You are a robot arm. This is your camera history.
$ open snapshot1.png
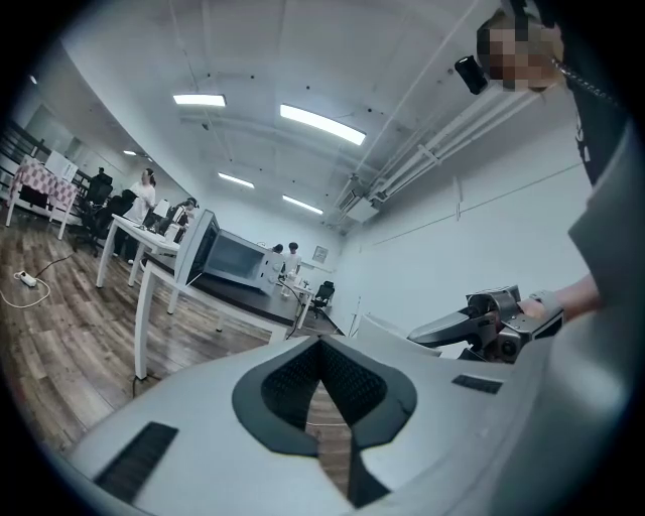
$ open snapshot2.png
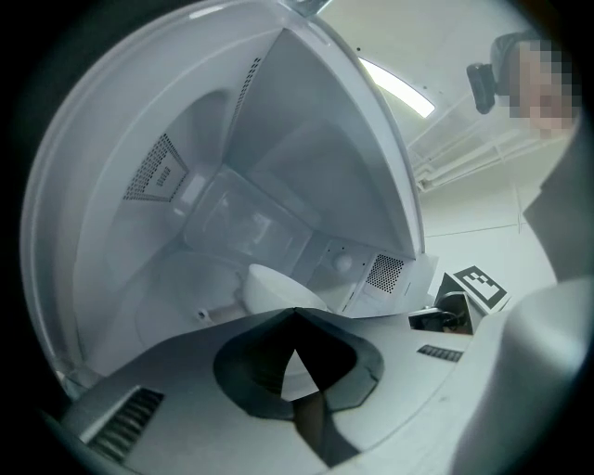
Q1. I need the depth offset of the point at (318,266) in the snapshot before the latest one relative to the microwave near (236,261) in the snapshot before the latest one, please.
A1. The range offset of the point at (318,266) in the snapshot before the latest one beyond the microwave near (236,261) in the snapshot before the latest one is 4.35 meters.

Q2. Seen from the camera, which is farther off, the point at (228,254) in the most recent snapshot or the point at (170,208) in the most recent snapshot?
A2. Of the point at (228,254) in the most recent snapshot and the point at (170,208) in the most recent snapshot, the more remote from the camera is the point at (228,254) in the most recent snapshot.

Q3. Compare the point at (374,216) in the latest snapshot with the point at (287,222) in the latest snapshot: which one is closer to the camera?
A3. When the point at (374,216) in the latest snapshot and the point at (287,222) in the latest snapshot are compared by distance to the camera, the closer is the point at (374,216) in the latest snapshot.

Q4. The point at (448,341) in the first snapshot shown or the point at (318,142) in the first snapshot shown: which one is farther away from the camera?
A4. Looking at the point at (448,341) in the first snapshot shown and the point at (318,142) in the first snapshot shown, the one further back is the point at (318,142) in the first snapshot shown.

